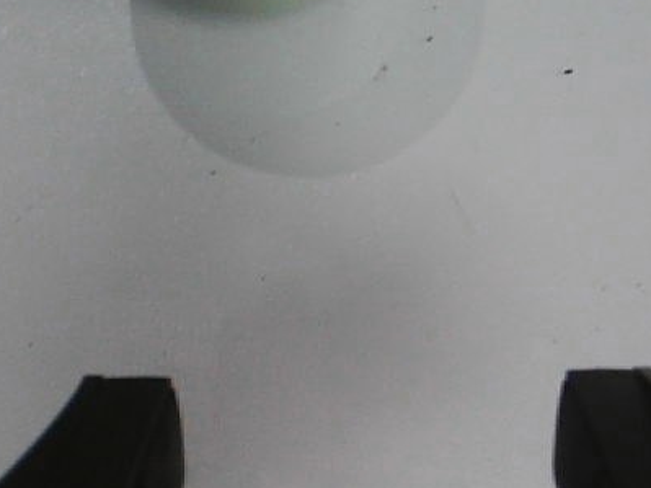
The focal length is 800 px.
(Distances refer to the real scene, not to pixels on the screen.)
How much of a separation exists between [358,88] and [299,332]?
9.6 centimetres

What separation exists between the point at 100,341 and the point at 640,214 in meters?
0.204

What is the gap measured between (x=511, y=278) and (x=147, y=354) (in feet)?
0.442

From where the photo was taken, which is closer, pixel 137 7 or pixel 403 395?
pixel 403 395

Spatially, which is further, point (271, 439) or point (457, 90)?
point (457, 90)

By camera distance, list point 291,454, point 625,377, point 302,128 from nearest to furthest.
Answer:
point 625,377 < point 291,454 < point 302,128

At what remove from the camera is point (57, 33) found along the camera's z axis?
0.313 m

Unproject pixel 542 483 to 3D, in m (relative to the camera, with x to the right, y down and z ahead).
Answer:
(0.076, 0.083, 0.282)

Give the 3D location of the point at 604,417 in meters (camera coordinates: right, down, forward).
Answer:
(0.034, 0.021, 0.098)

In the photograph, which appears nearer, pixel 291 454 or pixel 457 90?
pixel 291 454

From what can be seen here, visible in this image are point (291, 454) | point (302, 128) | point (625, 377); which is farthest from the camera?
point (302, 128)

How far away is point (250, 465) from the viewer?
0.932ft

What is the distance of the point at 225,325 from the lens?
0.960 ft

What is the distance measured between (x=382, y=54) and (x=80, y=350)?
0.157 meters

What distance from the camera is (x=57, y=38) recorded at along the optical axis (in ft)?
1.027

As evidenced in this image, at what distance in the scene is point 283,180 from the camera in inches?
11.91

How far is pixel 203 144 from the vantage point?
1.001ft

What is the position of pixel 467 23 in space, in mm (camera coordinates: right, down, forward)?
(56, -87, 314)

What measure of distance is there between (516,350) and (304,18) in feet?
0.495

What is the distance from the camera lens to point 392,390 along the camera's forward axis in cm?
28.8

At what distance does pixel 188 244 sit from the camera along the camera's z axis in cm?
29.8

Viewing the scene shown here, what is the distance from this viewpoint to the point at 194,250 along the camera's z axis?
29.8cm

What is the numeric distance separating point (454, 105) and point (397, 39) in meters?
0.035
